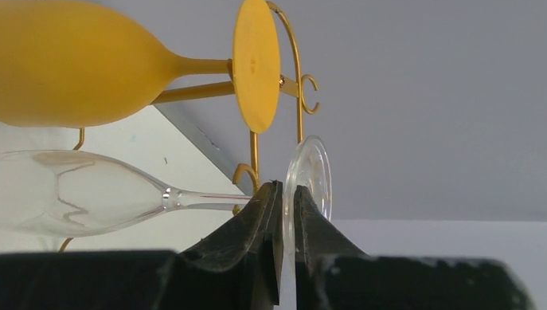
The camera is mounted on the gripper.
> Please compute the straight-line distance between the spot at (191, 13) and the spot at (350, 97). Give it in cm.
around 28.3 centimetres
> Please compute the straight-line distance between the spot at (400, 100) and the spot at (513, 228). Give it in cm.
around 66.2 centimetres
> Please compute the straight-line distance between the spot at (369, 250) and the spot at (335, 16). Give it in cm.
around 78.9 centimetres
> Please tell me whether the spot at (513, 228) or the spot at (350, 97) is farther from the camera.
the spot at (513, 228)
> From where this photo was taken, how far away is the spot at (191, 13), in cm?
around 48.5 centimetres
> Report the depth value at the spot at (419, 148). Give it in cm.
around 68.8 centimetres
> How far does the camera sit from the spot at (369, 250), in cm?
around 104.0 centimetres
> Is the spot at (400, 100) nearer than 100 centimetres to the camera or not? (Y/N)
Y
